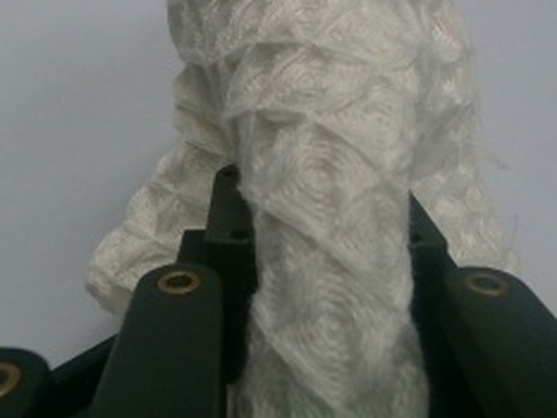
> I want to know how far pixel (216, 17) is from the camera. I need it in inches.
Around 3.7 inches
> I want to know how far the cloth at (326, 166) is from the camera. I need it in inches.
Around 3.0 inches
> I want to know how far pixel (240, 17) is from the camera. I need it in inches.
Around 3.5 inches
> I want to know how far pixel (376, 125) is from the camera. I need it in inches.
Around 3.1 inches
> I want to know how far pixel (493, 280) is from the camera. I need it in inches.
Around 3.1 inches
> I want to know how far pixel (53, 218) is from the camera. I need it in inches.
Around 6.0 inches
